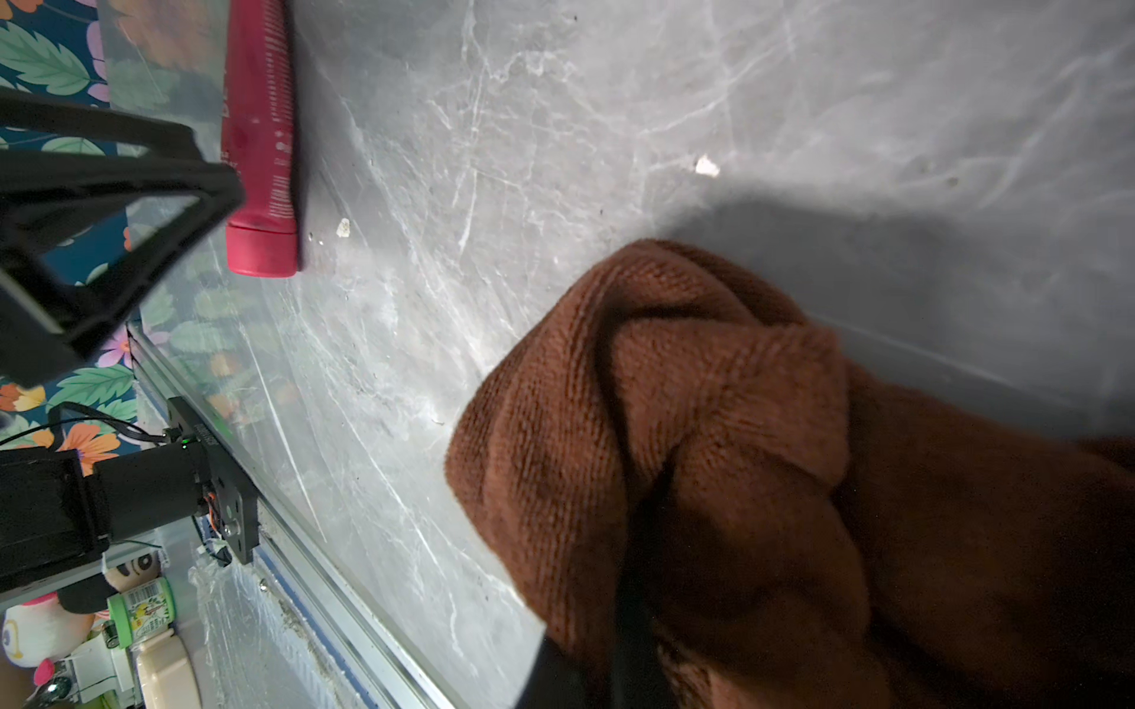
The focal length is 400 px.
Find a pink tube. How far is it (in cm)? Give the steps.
Pixel: (262, 237)
Opposite edges: (221, 140), (292, 137)
Size in the image = √((292 - 221)² + (140 - 137)²) = 71 px
Physical size ≈ 3.5 cm
Depth = focal length · physical size / size in the image = 400 · 3.5 / 71 = 19.7 cm
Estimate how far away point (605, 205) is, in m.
0.112
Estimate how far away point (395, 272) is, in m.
0.173
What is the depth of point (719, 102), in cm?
9.2
